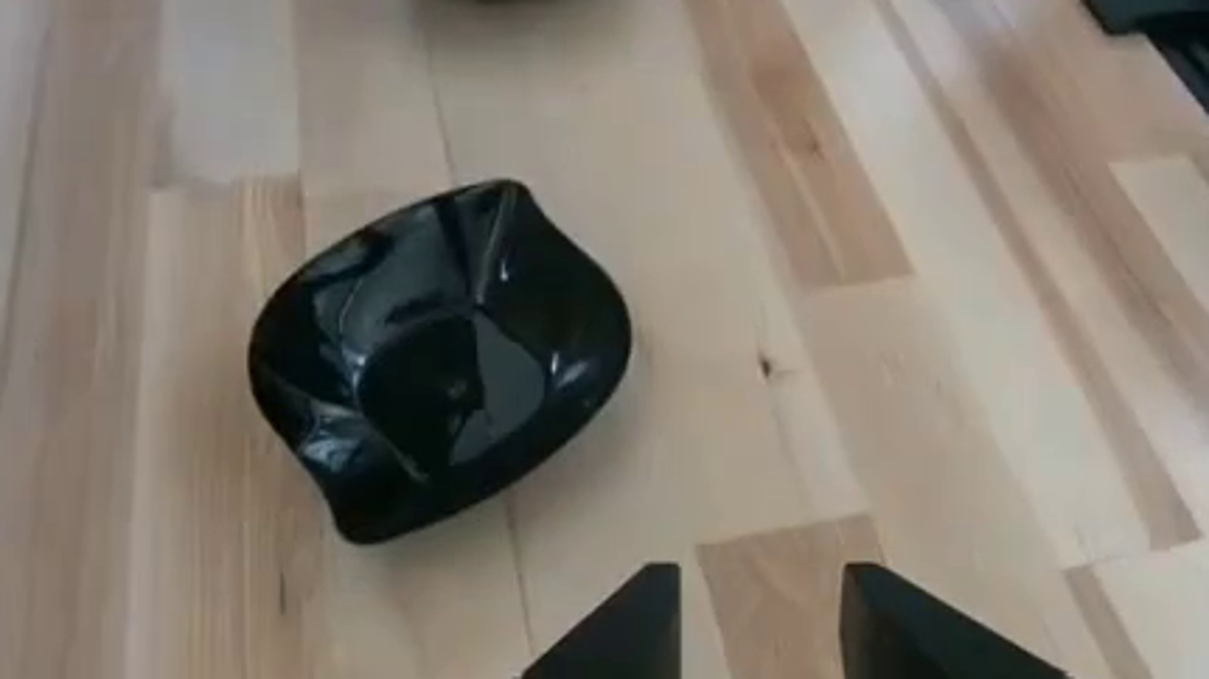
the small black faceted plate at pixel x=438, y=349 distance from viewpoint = 22.4 centimeters
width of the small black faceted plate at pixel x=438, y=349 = 8.8 centimeters
